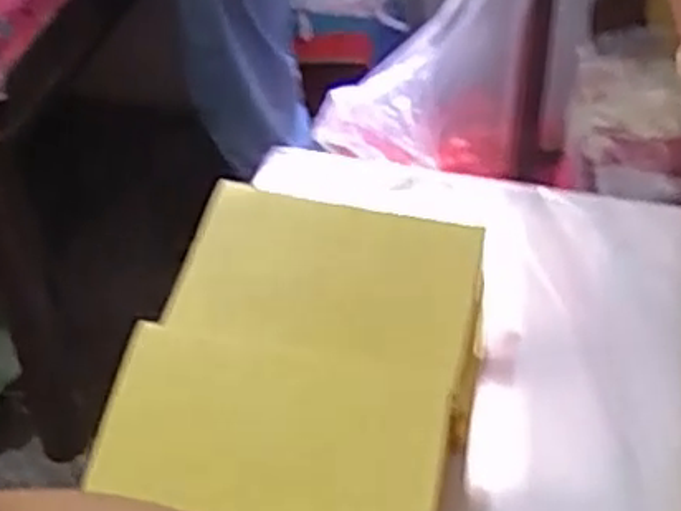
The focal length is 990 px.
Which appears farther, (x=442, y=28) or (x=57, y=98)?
(x=57, y=98)

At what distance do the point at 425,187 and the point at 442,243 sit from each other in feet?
0.66

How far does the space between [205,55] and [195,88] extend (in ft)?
0.27

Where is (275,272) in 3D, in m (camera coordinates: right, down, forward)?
(-0.038, 0.009, 0.546)

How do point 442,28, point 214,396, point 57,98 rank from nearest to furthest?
point 214,396 → point 442,28 → point 57,98

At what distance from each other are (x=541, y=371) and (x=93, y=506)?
337 mm

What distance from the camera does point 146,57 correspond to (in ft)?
5.04

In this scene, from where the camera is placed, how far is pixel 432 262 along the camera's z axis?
21.45 inches

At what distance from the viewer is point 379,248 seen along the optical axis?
0.56 meters

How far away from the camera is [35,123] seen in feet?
5.63

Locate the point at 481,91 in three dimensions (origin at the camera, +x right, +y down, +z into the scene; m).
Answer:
(0.203, -0.240, 1.494)

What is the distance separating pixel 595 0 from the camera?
1.34m

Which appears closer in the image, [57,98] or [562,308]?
[562,308]

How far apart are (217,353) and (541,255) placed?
290 millimetres

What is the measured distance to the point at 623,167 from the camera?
115.2cm

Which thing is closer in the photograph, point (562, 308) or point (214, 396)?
point (214, 396)

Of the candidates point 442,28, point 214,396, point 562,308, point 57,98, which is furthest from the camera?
point 57,98

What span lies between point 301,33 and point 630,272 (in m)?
1.15

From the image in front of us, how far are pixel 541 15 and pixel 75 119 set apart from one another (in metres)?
0.79

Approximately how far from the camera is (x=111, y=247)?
1856mm

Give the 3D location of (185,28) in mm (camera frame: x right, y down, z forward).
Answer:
(-233, -335, 1458)

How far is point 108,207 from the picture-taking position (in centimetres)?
180.3

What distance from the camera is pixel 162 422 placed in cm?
47.2
